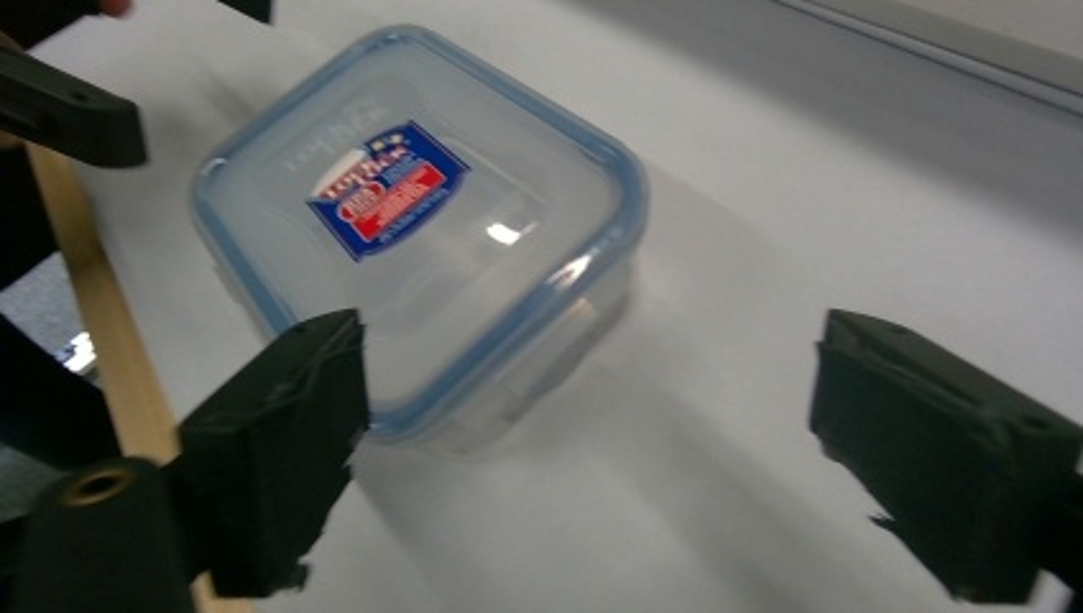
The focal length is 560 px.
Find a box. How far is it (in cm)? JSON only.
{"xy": [422, 231], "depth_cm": 13.6}
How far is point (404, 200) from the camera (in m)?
0.142
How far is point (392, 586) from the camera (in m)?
0.149
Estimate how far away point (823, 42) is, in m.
0.198
